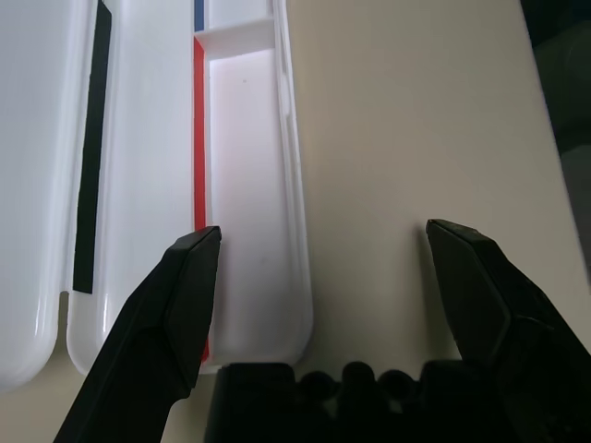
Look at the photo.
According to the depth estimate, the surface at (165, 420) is 3.3 in from the camera.
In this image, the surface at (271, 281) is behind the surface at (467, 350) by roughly 1.6 in.
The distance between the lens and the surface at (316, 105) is 6.1 in.
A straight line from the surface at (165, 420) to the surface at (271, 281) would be 2.3 in long.
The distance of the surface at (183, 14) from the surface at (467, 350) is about 7.1 in.
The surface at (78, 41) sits 6.3 in from the camera.
